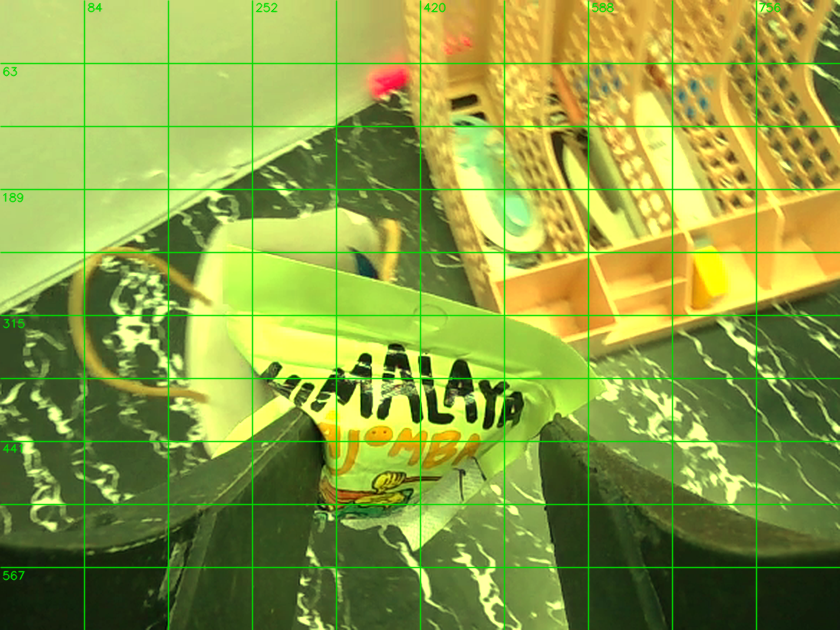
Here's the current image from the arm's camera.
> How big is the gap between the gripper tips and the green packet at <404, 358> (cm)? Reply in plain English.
Measured at the fingertips, my distance to the green packet at <404, 358> is 2.5 cm.
